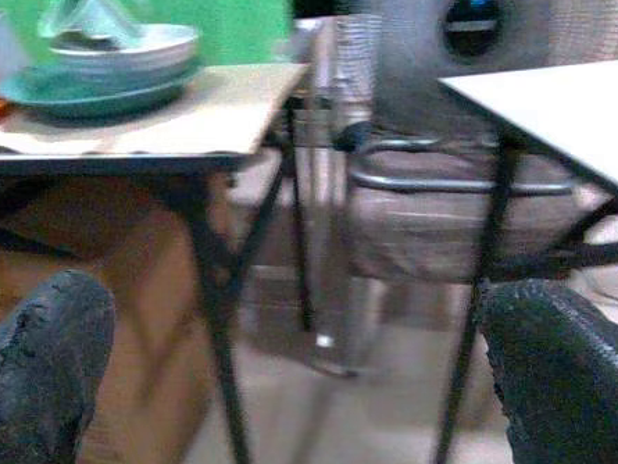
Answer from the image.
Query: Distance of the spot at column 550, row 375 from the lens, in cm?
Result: 8.2 cm
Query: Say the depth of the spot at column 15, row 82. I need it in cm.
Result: 61.4 cm
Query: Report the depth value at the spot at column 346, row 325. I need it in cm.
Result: 108.1 cm
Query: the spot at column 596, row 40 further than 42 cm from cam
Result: yes
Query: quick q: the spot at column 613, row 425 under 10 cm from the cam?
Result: yes
